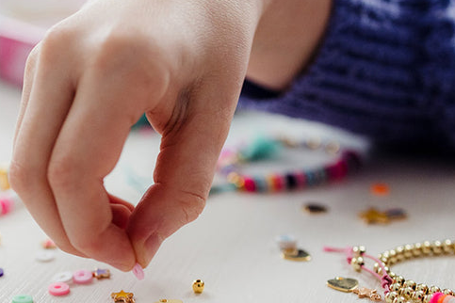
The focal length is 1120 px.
Distance between the pink cord at (349, 256) and the colorful beaded bracelet at (288, 176) please
Use inches. Number only.
3.3
Longest visible extent of the colorful beaded bracelet at (288, 176) (inches)? Number only.
2.4
Which has the larger distance to the camera, the pink cord at (349, 256) or the colorful beaded bracelet at (288, 176)?
colorful beaded bracelet
